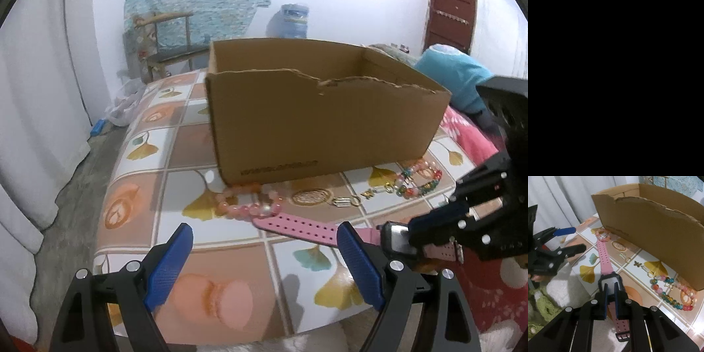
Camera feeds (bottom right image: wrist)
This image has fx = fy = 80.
| distance camera to the watch near [610, 283] | 0.133 meters. |
| depth of the box near [658, 230] | 0.105 meters. |
| the box near [658, 230] / the watch near [610, 283] distance | 0.113 meters. |
| range to the spot at [623, 317] | 0.065 meters. |
| the spot at [558, 323] depth value | 0.043 meters. |
